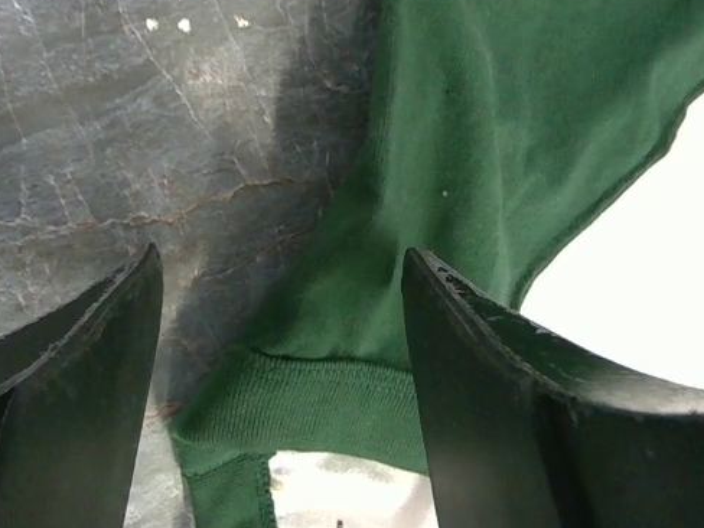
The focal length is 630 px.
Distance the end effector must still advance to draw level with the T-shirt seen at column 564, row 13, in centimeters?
7 centimeters.
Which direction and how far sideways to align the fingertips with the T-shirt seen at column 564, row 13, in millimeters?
Right 80 millimeters.
